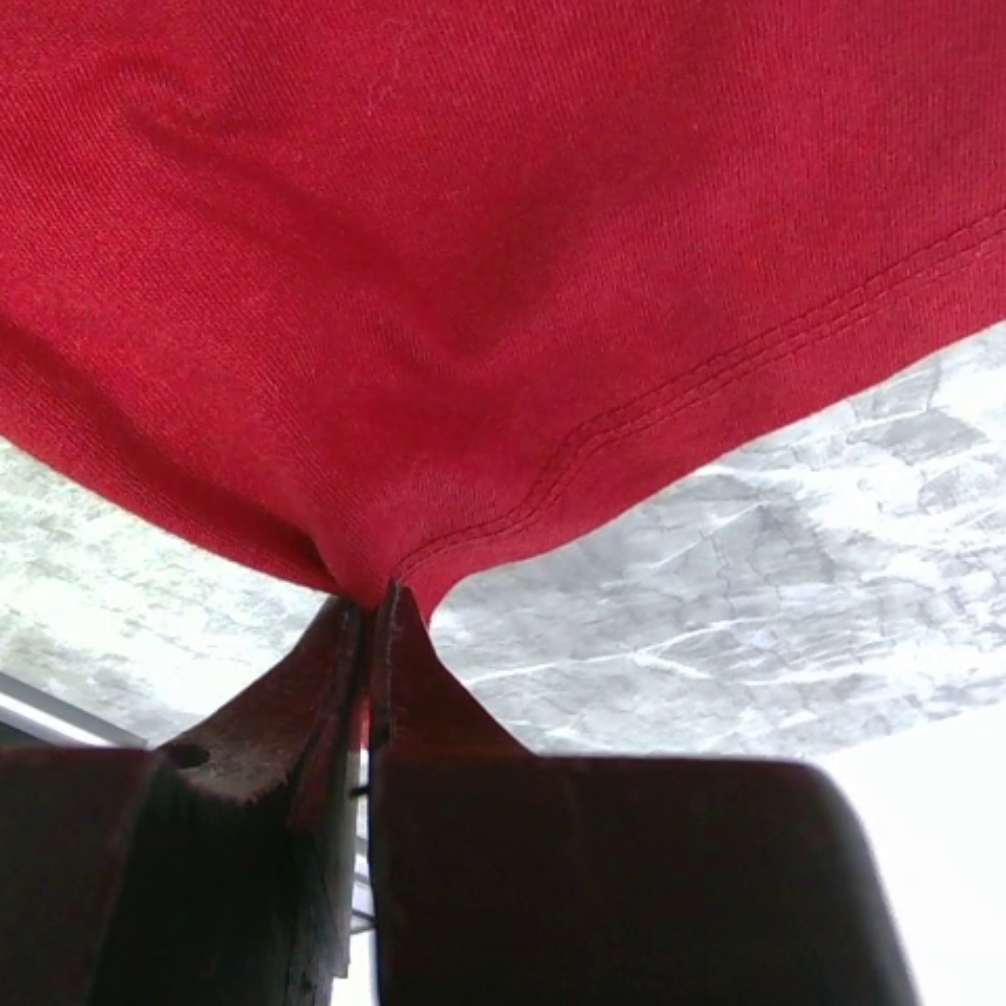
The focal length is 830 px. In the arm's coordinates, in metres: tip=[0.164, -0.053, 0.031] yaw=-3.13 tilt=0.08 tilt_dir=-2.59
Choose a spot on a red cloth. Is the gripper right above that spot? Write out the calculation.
Red cloth: pixel (369, 292)
Spot straight below the gripper: (370, 562)
Offset right in the image ≈ 0.003 m
Offset up in the image ≈ 0.047 m
Image right, in the arm's axes = (cos(yaw), sin(yaw)) = (cos(-3.13), sin(-3.13)) = (-1.000, -0.012)
Image up, in the arm's axes = (-sin(yaw), cos(yaw)) = (0.012, -1.000)
Move = offset right · image right + offset up · image up = 0.003 · (-1.000, -0.012) + 0.047 · (0.012, -1.000) = (-0.002, -0.047) m
Target = tip + move = (0.164, -0.053) + (-0.002, -0.047) = (0.162, -0.100) m
Length of the move = √((-0.002)² + (-0.047)²) = 0.047 m
Lined up (within 0.02 m)? 0.047 ≥ 0.02, so no
